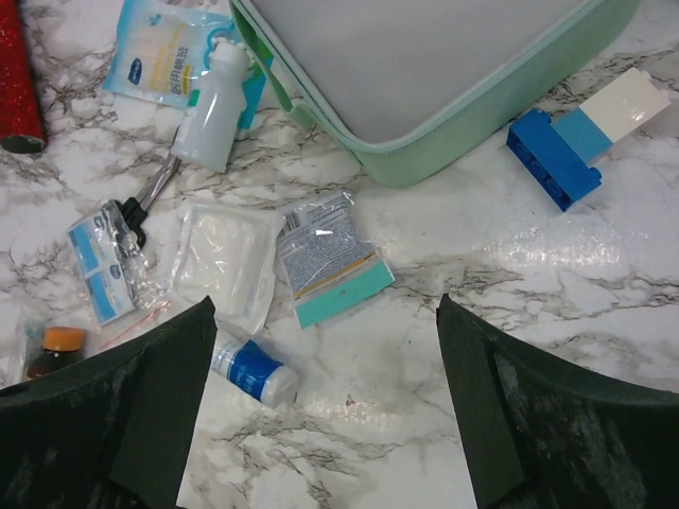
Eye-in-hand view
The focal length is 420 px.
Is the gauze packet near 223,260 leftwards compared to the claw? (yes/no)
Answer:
Yes.
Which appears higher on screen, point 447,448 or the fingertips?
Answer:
The fingertips.
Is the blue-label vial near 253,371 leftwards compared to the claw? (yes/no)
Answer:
Yes.
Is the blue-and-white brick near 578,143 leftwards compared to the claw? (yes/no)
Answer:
No.
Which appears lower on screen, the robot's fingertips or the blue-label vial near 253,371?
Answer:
The blue-label vial near 253,371.
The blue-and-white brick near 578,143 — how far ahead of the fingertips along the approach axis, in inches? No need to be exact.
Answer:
About 5 in.
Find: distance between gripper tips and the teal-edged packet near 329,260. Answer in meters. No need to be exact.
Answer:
About 0.16 m.
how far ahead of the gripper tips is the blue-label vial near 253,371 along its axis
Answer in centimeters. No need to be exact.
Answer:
About 5 cm.
